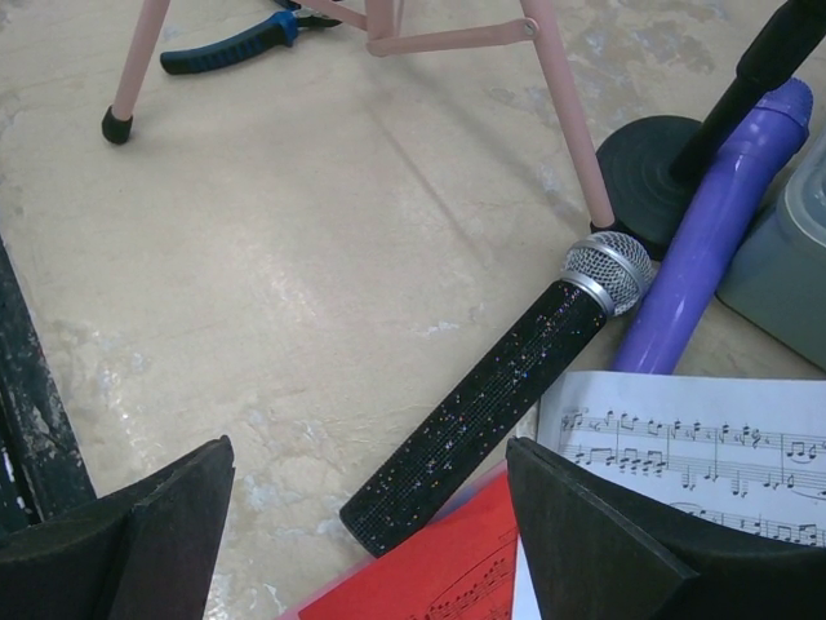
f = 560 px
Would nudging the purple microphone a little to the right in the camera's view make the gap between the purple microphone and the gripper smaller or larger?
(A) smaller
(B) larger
(B) larger

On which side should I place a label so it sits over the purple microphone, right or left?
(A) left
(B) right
(B) right

